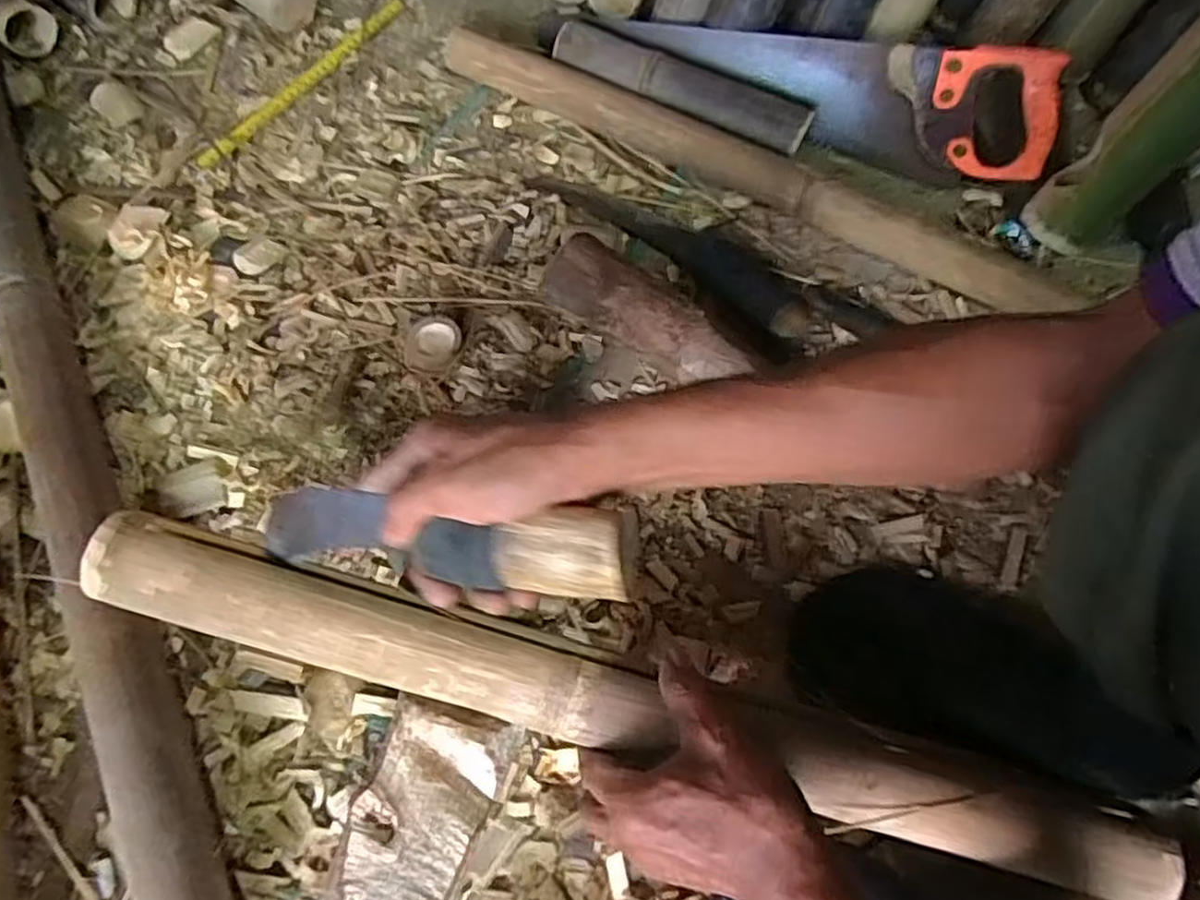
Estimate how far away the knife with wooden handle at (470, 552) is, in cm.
39.3
